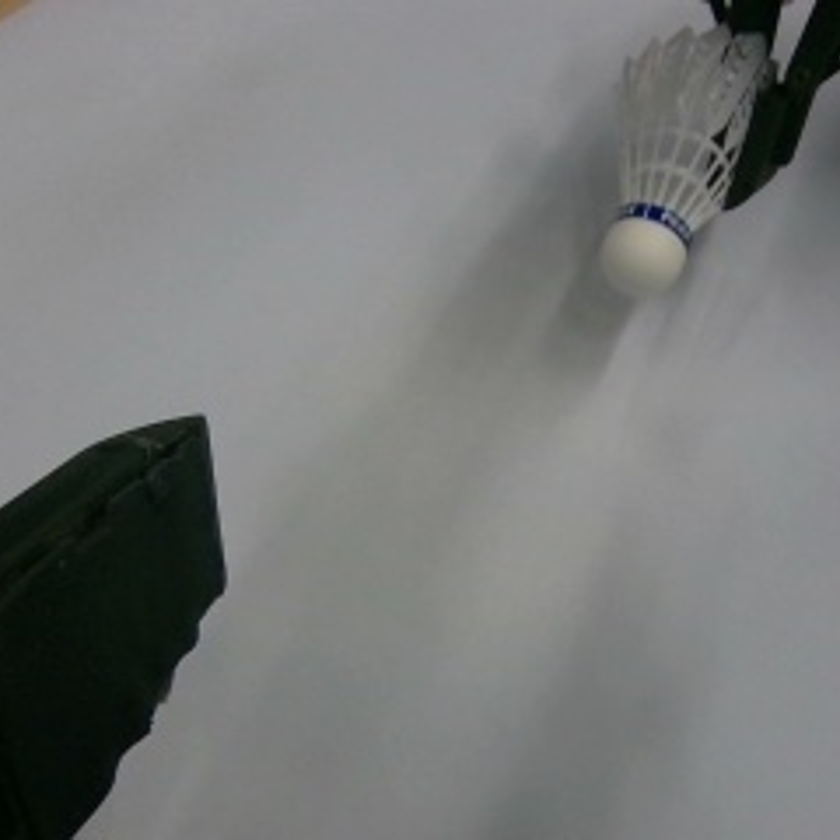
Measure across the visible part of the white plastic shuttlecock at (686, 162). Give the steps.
Physical size ≈ 3.6 cm
Edges: (623, 141), (729, 177)
Apparent size = √((729 − 623)² + (177 − 141)²) = 112 px
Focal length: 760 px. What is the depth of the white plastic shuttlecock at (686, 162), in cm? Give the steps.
Distance = focal length × physical size / apparent size = 760 × 3.6 / 112 = 24.4 cm
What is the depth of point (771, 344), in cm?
28.7
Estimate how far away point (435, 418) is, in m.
0.264
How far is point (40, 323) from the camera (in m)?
0.280
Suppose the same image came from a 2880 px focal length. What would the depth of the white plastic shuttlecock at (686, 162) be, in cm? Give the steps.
Distance = focal length × physical size / apparent size = 2880 × 3.6 / 112 = 92.6 cm
